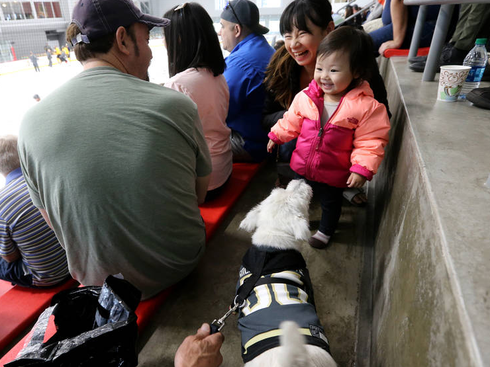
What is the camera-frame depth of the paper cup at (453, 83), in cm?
112.5
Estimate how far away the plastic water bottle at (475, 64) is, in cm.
133.0
